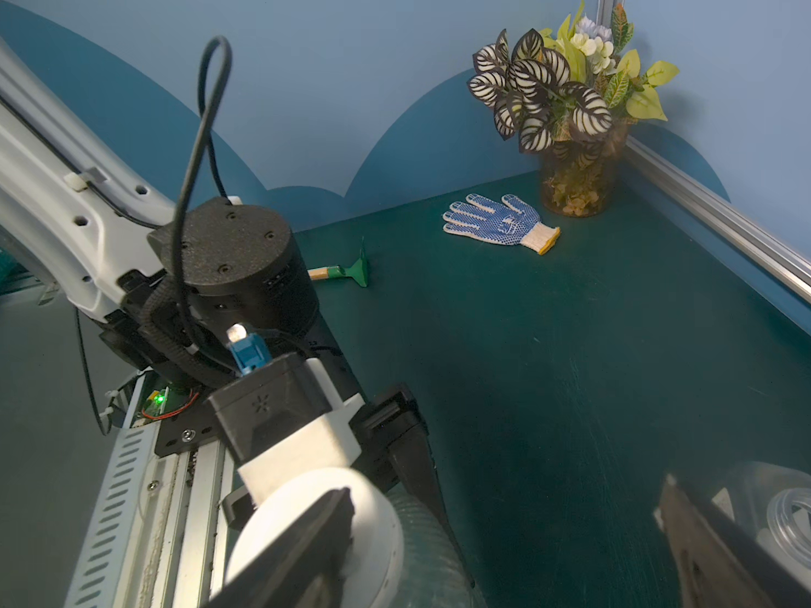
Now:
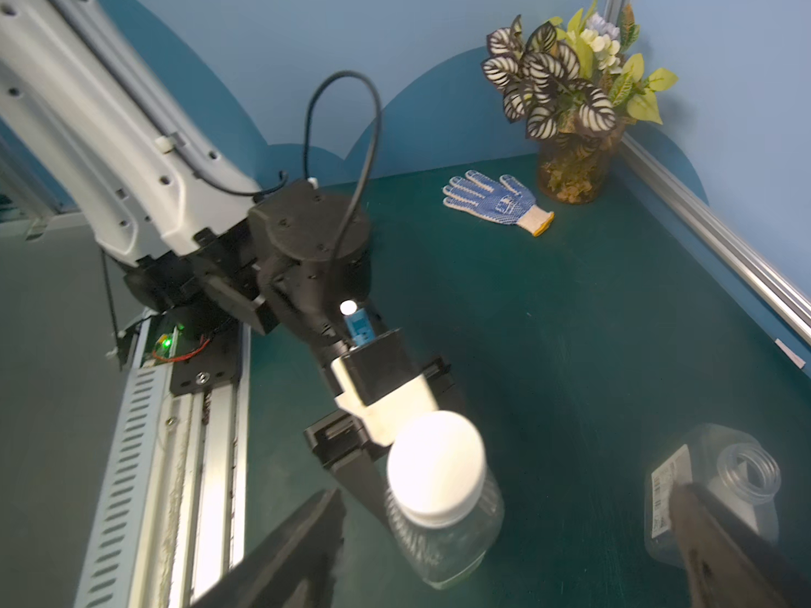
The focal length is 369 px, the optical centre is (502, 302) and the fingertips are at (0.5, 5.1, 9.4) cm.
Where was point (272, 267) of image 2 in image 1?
[184, 301]
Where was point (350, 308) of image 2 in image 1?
[238, 333]
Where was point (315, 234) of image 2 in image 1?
[219, 254]
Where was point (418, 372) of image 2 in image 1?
[321, 412]
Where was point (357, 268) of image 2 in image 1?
[278, 290]
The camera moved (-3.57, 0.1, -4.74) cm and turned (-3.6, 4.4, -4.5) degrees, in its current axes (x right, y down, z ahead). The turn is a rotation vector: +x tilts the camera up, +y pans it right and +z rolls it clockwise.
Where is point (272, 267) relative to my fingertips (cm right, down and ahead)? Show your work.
Match in image 1: (184, 301)
Lens distortion: small
With the camera's turn undone = (184, 301) rotated by (3.6, -4.4, 4.5) degrees = (132, 249)
Shift in x = 132 - 272 = -140 px
Pixels from centre = 132 - 502 = -370 px
Depth = (focal length * move right - pixels from centre * move ahead) / shift = (369 * (-3.57) - (-370) * (-4.74)) / (-140) = (-1317.33 - 1753.8) / (-140) = -3071.13 / (-140) = 21.9 cm
Right of the camera ≈ -13.7 cm
Down from the camera ≈ -1.9 cm
From the fingertips = (right, down, depth) - fingertips = (-13.7, -1.9, 21.9) - (0.5, 5.1, 9.4) = (-14.2, -7.0, 12.5) cm
Is that point where the fingertips would close? no
